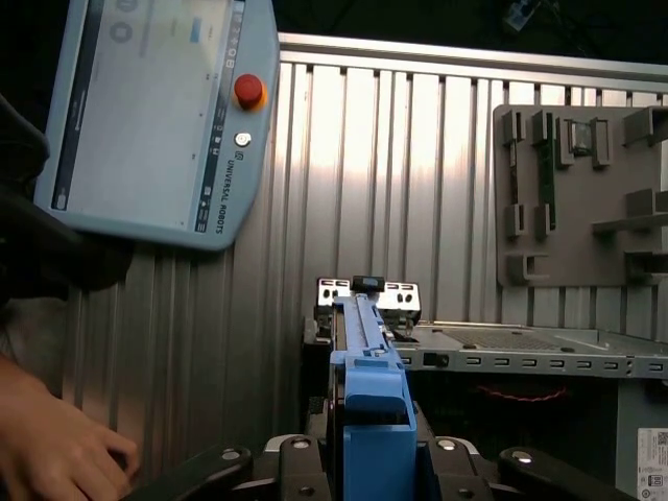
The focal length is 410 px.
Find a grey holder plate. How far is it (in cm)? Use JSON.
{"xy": [582, 227], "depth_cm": 48.9}
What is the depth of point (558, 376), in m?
0.326
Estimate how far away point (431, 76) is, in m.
0.493
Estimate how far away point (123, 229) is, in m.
0.432
